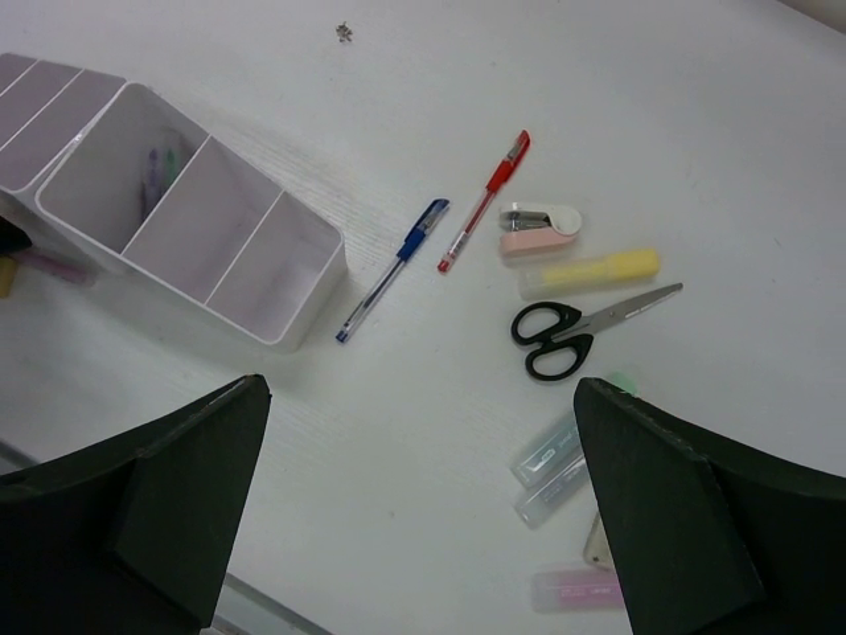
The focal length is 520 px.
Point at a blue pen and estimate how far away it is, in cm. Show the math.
Position in the image: (436, 211)
Opposite edges: (338, 341), (443, 200)
Size in the image = √((443 − 338)² + (341 − 200)²) = 176 px
Physical size ≈ 14.7 cm
Depth = focal length × physical size / size in the image = 520 × 14.7 / 176 = 43.4 cm
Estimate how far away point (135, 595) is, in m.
0.083
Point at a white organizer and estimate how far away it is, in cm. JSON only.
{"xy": [57, 179], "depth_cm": 29.0}
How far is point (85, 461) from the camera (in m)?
0.085
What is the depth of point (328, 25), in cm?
47.4
